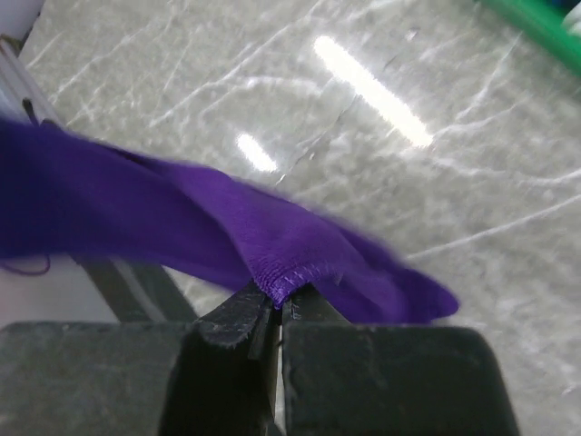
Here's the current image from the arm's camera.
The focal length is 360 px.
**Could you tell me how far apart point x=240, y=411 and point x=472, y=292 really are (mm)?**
338

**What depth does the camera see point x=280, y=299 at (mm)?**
95

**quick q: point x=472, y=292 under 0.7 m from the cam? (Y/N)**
Y

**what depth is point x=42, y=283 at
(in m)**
0.591

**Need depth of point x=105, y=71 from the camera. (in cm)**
52.5

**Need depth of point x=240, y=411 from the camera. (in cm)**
6.0

